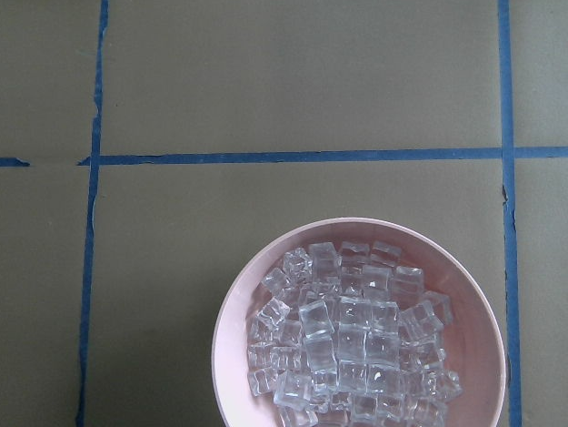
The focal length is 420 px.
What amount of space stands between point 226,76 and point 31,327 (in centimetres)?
32.6

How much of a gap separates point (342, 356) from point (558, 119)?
0.940 feet

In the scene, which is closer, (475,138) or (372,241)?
(372,241)

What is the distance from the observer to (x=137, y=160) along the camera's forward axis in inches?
17.02

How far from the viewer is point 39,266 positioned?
0.437 meters

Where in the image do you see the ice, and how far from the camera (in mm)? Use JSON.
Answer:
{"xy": [353, 339], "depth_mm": 333}

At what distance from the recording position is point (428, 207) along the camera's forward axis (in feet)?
1.274

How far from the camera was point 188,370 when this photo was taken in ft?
1.331

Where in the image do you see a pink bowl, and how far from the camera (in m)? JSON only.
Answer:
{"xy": [232, 326], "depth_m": 0.327}

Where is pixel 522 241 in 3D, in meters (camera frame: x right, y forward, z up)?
(0.213, 0.374, -0.025)

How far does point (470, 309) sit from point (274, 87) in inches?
10.52

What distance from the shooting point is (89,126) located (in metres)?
0.442

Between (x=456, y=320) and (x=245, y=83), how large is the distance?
0.292 metres

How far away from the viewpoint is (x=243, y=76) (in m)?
0.424

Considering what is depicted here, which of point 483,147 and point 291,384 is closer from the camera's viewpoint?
point 291,384

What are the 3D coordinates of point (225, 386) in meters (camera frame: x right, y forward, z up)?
(-0.043, 0.312, -0.128)

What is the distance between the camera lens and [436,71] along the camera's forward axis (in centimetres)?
39.7

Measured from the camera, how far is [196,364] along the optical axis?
1.329 ft
